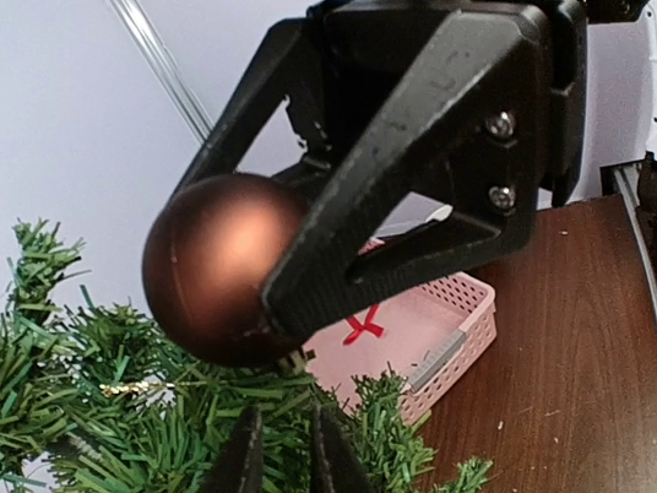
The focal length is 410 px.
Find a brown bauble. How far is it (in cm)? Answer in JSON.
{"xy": [221, 234], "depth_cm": 8.2}
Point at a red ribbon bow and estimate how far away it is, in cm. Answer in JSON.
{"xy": [358, 326], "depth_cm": 58.7}
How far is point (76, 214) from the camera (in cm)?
61.7
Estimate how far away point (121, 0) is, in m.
0.720
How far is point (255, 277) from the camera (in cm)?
8.0
